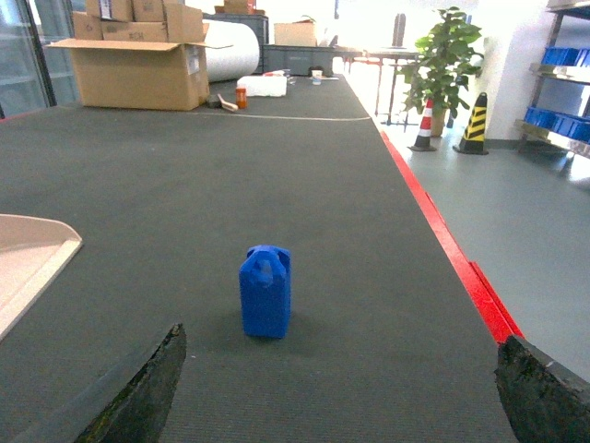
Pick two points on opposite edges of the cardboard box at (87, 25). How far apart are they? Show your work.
Real size ≈ 9.1 cm
Opposite edges: (74, 25), (100, 25)
Size in pixels = 100 - 74 = 26 px
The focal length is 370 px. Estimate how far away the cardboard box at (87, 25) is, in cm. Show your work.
Depth = focal length × real size / size in pixels = 370 × 9.1 / 26 = 129.5 cm
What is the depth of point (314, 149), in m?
1.028
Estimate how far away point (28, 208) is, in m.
0.653
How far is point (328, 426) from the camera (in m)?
0.297
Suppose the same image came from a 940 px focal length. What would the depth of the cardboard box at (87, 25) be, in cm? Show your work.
Depth = focal length × real size / size in pixels = 940 × 9.1 / 26 = 329.0 cm
